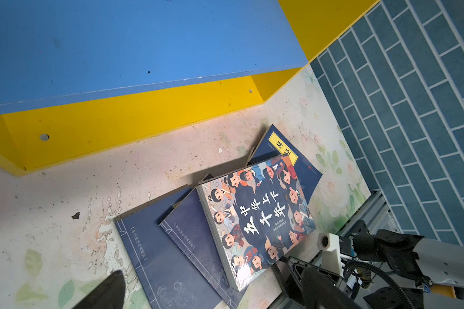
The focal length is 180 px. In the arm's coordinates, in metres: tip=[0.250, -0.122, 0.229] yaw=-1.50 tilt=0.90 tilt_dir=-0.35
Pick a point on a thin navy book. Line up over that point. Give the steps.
Thin navy book: pixel (186, 226)
Where the gripper would land: (146, 254)
Error right in the picture ≈ 0.057 m
Error up in the picture ≈ 0.037 m
Picture right, in the arm's axes = (cos(yaw), sin(yaw)) = (cos(-1.50), sin(-1.50)) = (0.071, -0.997)
Picture up, in the arm's axes = (-sin(yaw), cos(yaw)) = (0.997, 0.071)
Move = error right · picture right + error up · picture up = 0.057 · (0.071, -0.997) + 0.037 · (0.997, 0.071) = (0.041, -0.054) m
New position = tip + move = (0.250, -0.122) + (0.041, -0.054) = (0.291, -0.176) m
Length of the move = √(0.041² + (-0.054)²) = 0.068 m
Lined up already (within 0.02 m)? 0.068 ≥ 0.02, so no
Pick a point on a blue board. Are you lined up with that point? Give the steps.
Blue board: pixel (51, 50)
Where the gripper would land: (146, 254)
Error right in the picture ≈ -0.118 m
Error up in the picture ≈ 0.166 m
Picture right, in the arm's axes = (cos(yaw), sin(yaw)) = (cos(-1.50), sin(-1.50)) = (0.071, -0.997)
Picture up, in the arm's axes = (-sin(yaw), cos(yaw)) = (0.997, 0.071)
Move = error right · picture right + error up · picture up = -0.118 · (0.071, -0.997) + 0.166 · (0.997, 0.071) = (0.157, 0.129) m
New position = tip + move = (0.250, -0.122) + (0.157, 0.129) = (0.407, 0.007) m
Length of the move = √(0.157² + 0.129²) = 0.203 m
Lined up (within 0.02 m)? 0.203 ≥ 0.02, so no
